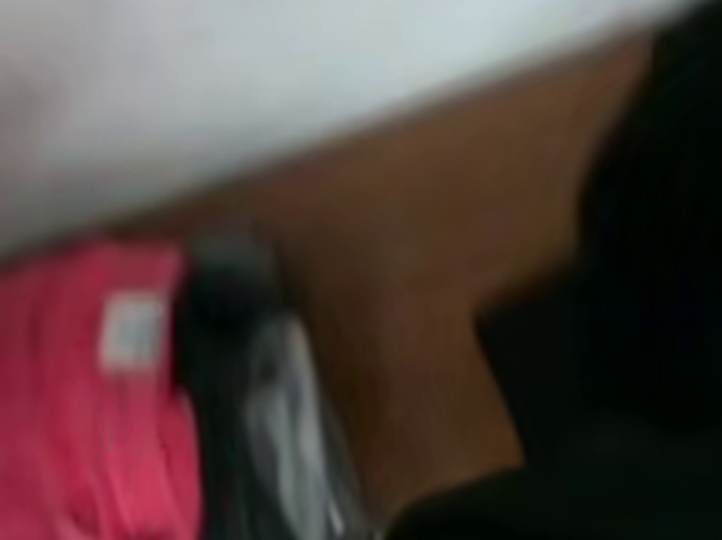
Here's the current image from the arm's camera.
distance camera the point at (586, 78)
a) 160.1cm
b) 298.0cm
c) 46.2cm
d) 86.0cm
c) 46.2cm
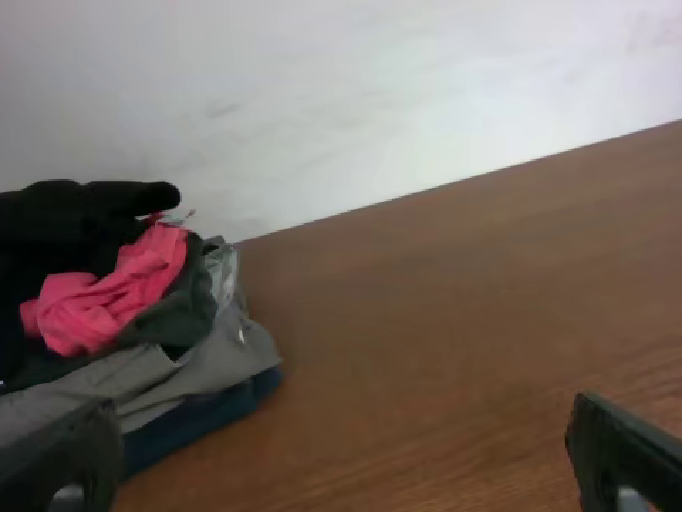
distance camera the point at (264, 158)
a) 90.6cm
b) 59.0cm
b) 59.0cm
